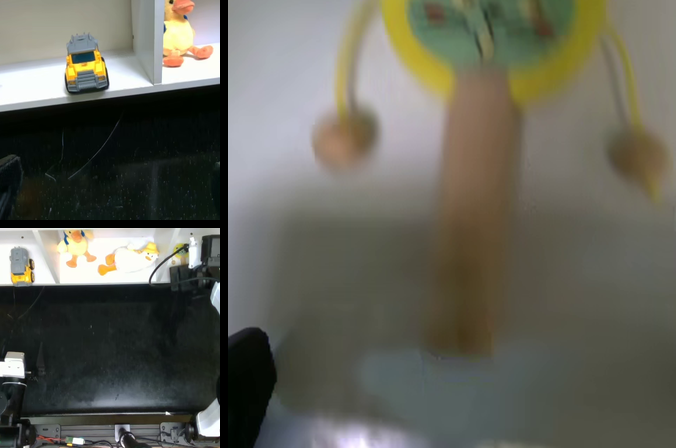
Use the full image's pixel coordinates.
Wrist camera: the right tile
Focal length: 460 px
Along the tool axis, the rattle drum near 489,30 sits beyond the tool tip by 1.8 in.
